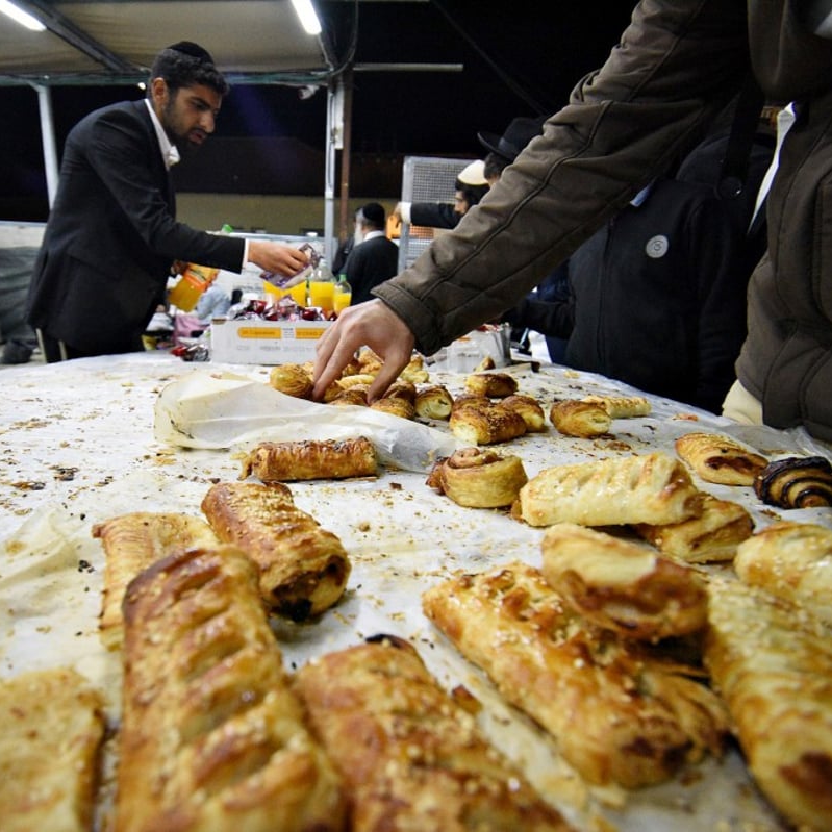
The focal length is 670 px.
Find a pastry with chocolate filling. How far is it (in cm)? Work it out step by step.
Position in the image: (280, 546)
Endpoints: (219, 482), (335, 602)
Size in pixels = √((335 − 219)² + (602 − 482)²) = 167 px
True size ≈ 9.5 cm
Depth = focal length × true size ÷ size in pixels = 670 × 9.5 ÷ 167 = 38.1 cm
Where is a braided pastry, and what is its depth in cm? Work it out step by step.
Position in the image: (479, 477)
Endpoints: (429, 475), (528, 480)
Size in pixels = √((528 − 429)² + (480 − 475)²) = 99 px
True size ≈ 7.3 cm
Depth = focal length × true size ÷ size in pixels = 670 × 7.3 ÷ 99 = 49.4 cm
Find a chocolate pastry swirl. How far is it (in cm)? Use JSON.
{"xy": [800, 483], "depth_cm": 48.4}
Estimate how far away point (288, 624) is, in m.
0.372
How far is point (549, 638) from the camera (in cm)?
33.4
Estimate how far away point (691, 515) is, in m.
0.425
